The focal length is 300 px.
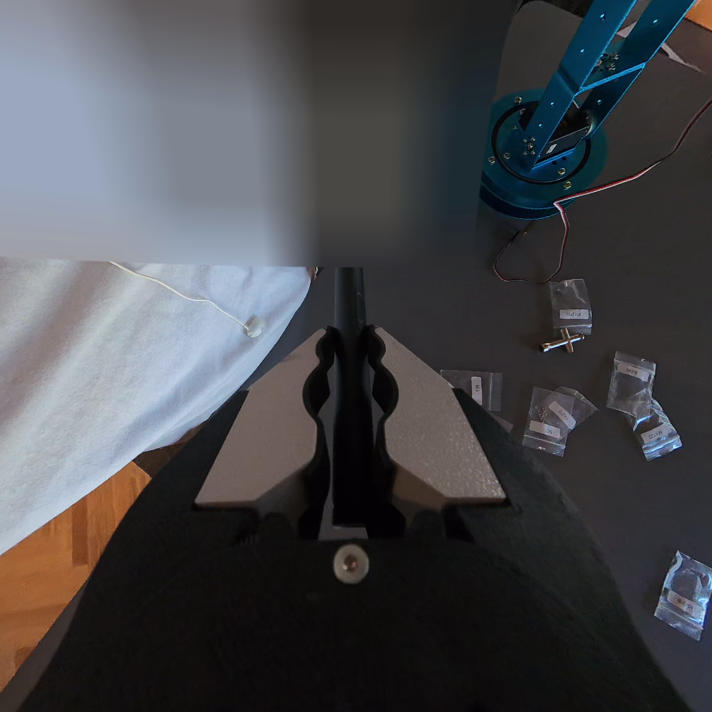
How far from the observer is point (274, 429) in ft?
0.265

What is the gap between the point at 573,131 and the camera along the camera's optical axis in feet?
0.825

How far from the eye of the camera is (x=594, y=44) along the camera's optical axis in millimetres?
187

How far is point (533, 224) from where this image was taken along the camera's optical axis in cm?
34.0

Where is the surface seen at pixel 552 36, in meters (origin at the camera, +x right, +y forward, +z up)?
(0.255, 0.388, 0.415)

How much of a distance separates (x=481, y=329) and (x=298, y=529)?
0.281 meters

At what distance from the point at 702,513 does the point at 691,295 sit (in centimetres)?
22.2

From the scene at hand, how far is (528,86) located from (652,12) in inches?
8.78

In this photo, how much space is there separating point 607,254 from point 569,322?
0.094 m

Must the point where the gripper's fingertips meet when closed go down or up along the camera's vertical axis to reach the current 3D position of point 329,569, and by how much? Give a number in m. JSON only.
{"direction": "down", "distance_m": 0.049}

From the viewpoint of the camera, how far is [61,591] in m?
1.272

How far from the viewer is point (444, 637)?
0.139ft

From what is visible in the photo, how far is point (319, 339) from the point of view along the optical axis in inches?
4.75

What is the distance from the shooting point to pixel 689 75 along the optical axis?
0.370m

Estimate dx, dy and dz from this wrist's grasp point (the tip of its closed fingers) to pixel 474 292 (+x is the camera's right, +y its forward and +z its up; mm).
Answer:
(135, 183, 59)

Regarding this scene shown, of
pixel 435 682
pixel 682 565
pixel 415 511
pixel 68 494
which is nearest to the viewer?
pixel 435 682

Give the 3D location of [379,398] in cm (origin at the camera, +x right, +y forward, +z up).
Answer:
(0.9, 11.0, -1.6)

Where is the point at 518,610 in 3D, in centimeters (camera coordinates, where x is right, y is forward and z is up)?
(2.4, 4.5, -3.8)

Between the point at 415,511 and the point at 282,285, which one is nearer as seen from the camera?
the point at 415,511

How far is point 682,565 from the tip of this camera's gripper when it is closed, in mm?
395

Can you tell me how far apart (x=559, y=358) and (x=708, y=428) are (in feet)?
0.513

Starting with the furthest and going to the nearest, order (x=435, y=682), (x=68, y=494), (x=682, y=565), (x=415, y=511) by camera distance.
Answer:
(x=682, y=565)
(x=68, y=494)
(x=415, y=511)
(x=435, y=682)

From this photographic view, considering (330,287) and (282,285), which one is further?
(330,287)

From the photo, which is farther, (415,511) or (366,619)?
(415,511)

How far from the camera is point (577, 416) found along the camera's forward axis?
1.011 ft

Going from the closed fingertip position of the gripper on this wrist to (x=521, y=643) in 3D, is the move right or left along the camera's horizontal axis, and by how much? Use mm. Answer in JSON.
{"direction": "right", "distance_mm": 25}

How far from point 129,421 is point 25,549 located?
1892mm
